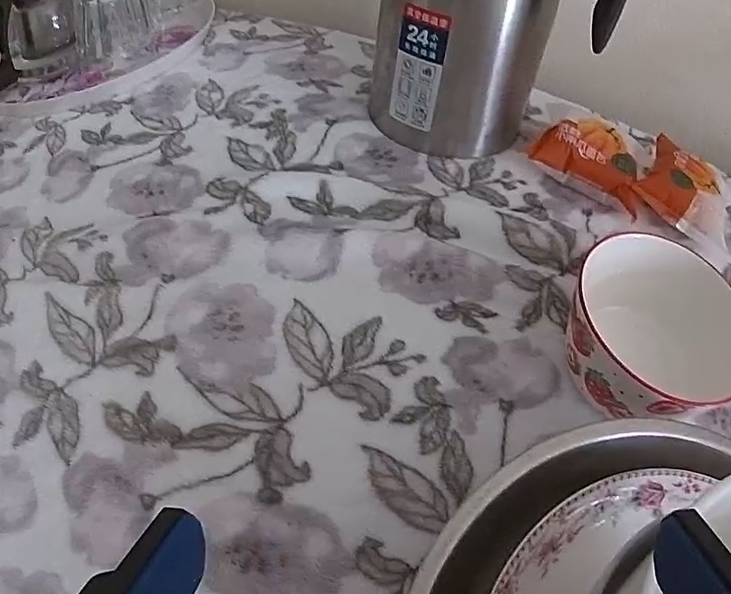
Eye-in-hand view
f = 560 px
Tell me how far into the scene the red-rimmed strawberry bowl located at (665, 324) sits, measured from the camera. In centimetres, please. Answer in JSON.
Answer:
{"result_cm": 31.6}
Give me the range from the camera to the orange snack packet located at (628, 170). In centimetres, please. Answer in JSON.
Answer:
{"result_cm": 37.6}
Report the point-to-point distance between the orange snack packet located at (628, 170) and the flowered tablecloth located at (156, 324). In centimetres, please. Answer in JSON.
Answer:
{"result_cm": 34.1}
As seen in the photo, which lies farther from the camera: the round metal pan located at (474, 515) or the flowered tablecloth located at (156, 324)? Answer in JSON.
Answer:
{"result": "flowered tablecloth"}
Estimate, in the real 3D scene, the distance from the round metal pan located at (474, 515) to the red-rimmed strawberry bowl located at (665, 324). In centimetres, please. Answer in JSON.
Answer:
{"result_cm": 20.3}
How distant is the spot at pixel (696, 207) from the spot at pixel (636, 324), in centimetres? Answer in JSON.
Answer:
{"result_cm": 11.9}
